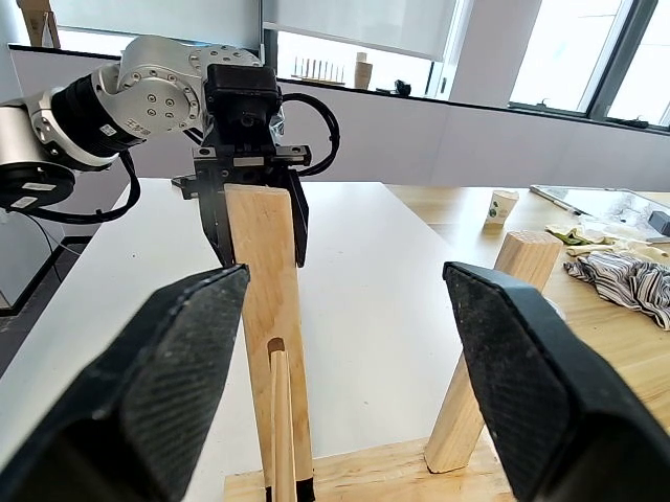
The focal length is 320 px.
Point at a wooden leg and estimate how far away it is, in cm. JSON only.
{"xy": [259, 209], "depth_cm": 16.8}
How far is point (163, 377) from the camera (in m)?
0.058
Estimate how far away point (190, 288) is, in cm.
7.1
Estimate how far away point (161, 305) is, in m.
0.065
